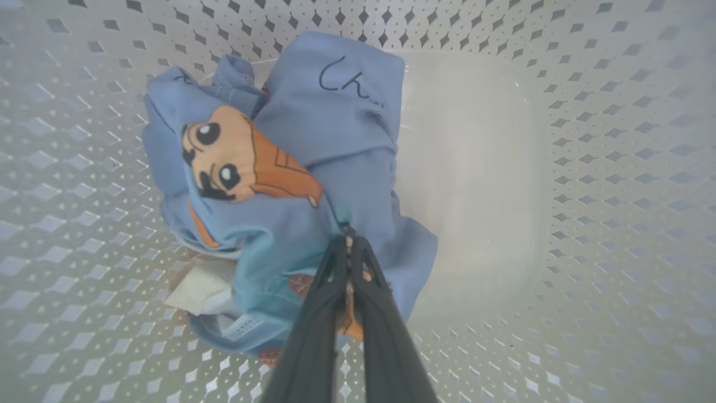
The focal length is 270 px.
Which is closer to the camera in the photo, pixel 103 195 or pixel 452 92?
pixel 103 195

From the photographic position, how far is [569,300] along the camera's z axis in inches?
6.62

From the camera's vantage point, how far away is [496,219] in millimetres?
205

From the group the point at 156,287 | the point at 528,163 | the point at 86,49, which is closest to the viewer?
the point at 86,49

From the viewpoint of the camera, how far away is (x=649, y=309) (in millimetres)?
130

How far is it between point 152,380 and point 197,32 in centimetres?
17.9

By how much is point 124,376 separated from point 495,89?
0.899 feet

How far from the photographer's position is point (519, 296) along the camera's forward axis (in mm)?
194

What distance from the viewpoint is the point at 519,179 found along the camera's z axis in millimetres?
200

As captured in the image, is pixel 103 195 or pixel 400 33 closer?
pixel 103 195

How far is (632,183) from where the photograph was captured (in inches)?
5.41

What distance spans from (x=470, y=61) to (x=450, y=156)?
0.216 ft

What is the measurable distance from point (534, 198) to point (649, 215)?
0.069 metres

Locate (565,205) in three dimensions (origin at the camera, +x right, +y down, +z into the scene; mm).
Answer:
(136, -8, 179)

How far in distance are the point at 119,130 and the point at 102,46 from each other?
39 mm

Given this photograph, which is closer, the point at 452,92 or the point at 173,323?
the point at 173,323

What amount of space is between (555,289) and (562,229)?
41mm

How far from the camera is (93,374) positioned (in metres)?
0.110

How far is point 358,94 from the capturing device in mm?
134

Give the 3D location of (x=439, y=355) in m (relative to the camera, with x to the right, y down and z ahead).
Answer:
(0.051, 0.090, 0.176)

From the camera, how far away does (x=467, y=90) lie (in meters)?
0.195

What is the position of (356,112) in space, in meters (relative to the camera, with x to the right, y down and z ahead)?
(-0.003, -0.051, 0.131)

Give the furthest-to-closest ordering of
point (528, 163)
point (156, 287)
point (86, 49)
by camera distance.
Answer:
point (528, 163)
point (156, 287)
point (86, 49)
